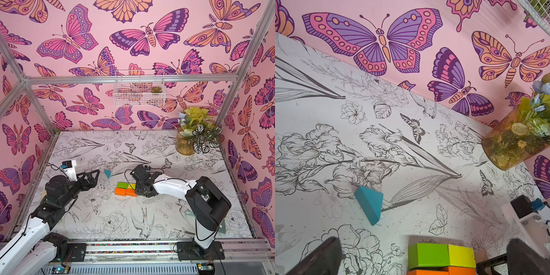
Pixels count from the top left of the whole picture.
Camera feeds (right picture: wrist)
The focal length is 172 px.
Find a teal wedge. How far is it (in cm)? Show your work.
Position in the image: (369, 204)
Endpoints: (363, 186), (380, 215)
Span in pixels = √((380 - 363)² + (215 - 186)²) = 34 px
Real span ≈ 5.0 cm
Depth = focal length · real span / span in pixels = 172 · 5.0 / 34 = 25.3 cm
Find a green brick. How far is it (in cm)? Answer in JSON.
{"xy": [428, 255], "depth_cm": 26.7}
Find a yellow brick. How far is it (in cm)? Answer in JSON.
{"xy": [461, 256], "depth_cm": 29.9}
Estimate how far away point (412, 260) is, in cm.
26.4
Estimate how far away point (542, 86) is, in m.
0.49
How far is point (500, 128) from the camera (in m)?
0.60
